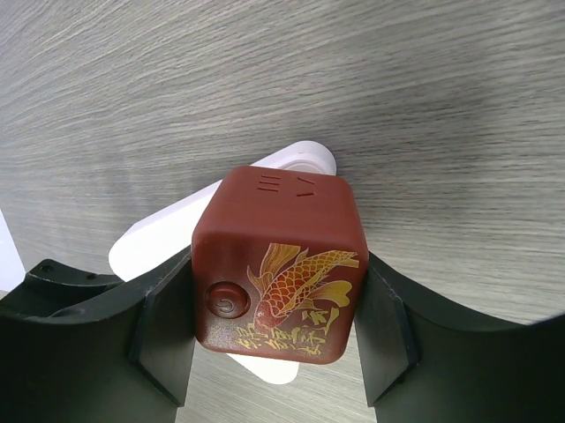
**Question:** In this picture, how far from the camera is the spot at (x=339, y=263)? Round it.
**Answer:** 4 inches

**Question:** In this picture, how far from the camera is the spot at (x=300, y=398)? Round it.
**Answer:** 10 inches

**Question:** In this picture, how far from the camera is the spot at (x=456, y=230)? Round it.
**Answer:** 6 inches

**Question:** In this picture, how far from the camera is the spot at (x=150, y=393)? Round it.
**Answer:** 3 inches

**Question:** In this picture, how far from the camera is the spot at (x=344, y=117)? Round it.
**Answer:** 7 inches

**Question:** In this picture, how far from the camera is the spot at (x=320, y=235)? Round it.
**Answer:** 4 inches

